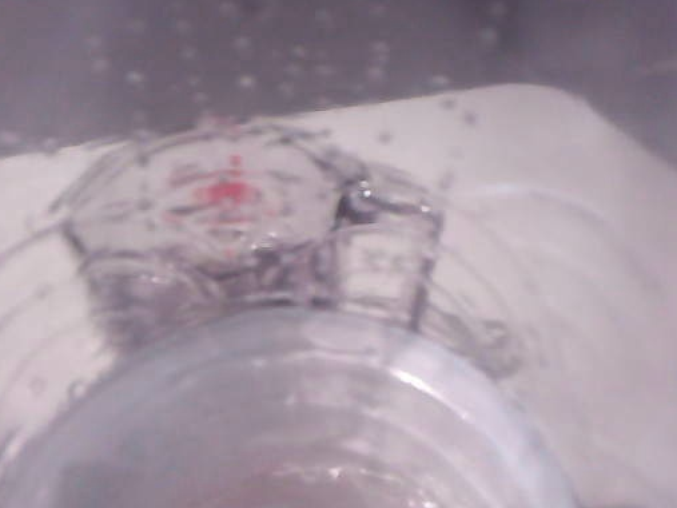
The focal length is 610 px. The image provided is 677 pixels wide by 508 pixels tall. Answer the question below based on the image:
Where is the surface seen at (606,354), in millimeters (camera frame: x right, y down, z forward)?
(113, 42, 261)

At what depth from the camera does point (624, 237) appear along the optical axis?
328 millimetres

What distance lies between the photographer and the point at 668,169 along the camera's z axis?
0.387 m

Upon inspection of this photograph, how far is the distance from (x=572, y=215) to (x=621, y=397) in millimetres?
131

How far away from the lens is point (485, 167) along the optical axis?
39.1 cm

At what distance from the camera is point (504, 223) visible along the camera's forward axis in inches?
13.39

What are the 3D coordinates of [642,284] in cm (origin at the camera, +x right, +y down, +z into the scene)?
(14.7, 1.4, 29.7)

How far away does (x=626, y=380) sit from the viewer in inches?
9.84

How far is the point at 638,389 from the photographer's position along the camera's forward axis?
24.6 centimetres

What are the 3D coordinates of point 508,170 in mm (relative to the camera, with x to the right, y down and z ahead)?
(109, -54, 389)

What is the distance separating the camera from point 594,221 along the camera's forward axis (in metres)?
0.341

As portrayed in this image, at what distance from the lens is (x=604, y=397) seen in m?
0.242

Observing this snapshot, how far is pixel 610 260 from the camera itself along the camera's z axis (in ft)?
1.027
